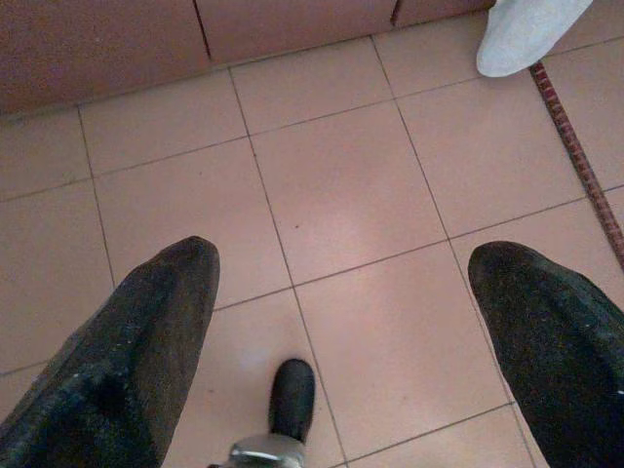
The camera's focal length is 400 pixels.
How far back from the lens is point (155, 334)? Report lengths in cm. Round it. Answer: 6 cm
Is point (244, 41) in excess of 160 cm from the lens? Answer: nope
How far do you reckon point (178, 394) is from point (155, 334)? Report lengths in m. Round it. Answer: 0.02 m
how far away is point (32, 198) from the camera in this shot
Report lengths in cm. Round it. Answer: 71 cm
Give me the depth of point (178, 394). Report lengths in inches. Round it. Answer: 3 in
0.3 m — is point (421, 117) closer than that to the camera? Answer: nope
